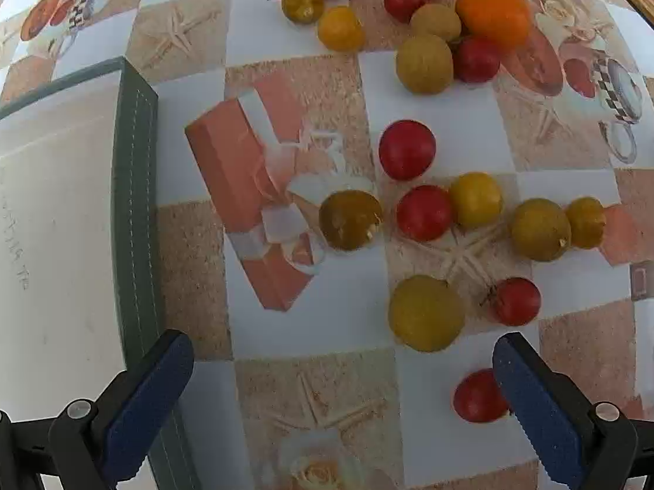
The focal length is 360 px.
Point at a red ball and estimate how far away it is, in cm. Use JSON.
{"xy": [407, 145], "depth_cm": 13.2}
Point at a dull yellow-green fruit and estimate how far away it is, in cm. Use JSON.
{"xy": [423, 58], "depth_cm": 13.4}
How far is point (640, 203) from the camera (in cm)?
14.6
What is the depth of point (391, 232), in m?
0.144
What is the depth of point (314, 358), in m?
0.135
